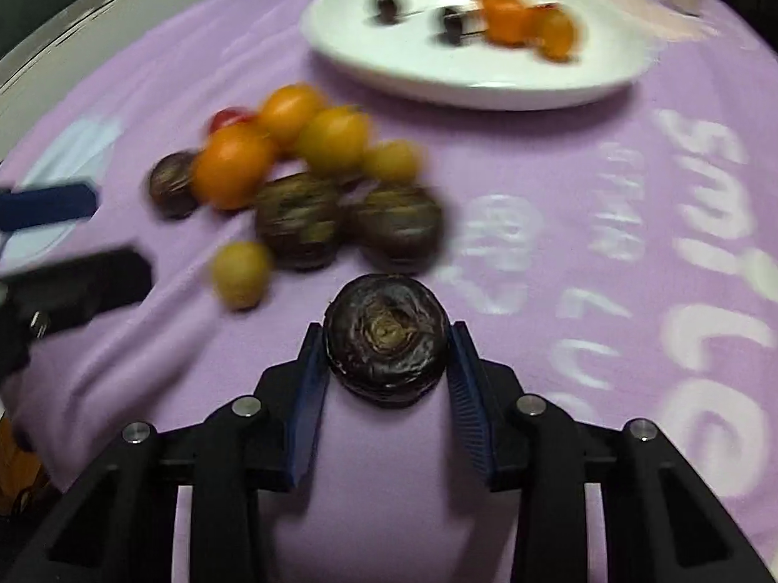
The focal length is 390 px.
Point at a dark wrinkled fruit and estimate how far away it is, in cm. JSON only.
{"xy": [387, 326], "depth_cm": 11.1}
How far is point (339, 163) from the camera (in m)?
0.16
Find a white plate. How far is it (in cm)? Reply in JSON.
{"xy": [403, 58], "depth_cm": 24.5}
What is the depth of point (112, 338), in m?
0.13
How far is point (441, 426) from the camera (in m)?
0.11
